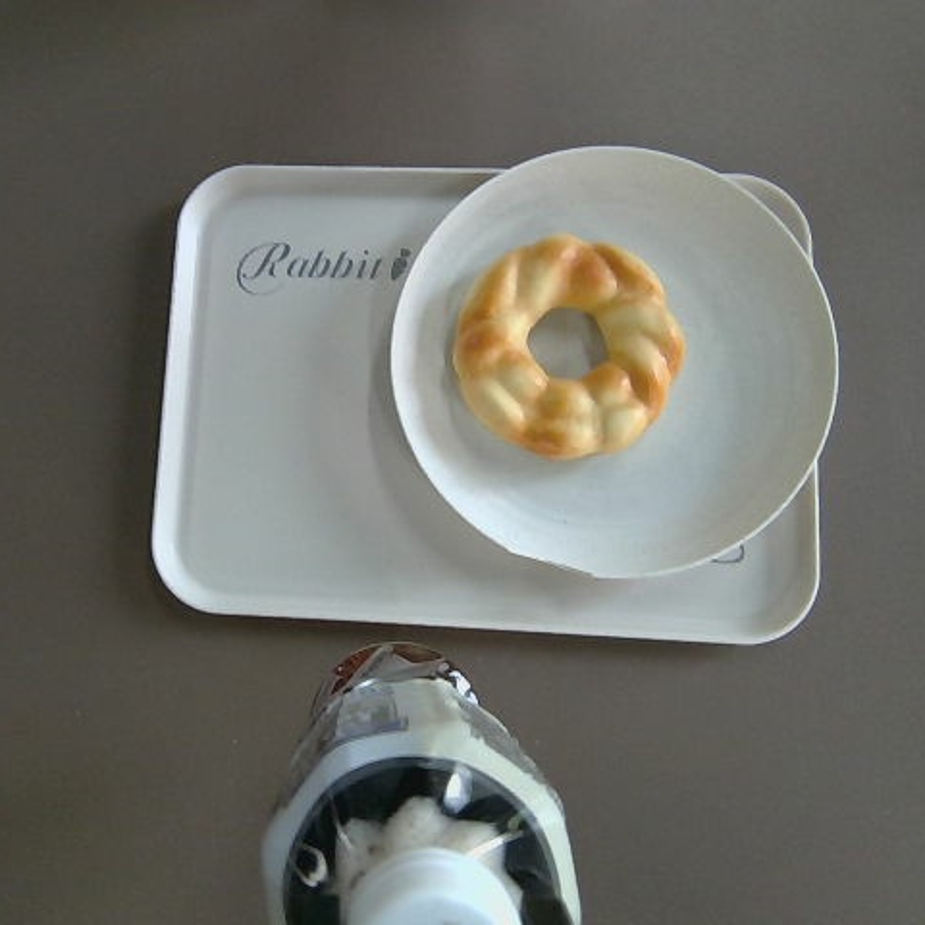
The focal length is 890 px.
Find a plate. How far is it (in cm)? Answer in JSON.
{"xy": [717, 467], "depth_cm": 41.5}
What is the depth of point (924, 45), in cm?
44.2
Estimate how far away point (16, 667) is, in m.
0.43
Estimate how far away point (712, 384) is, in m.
0.42
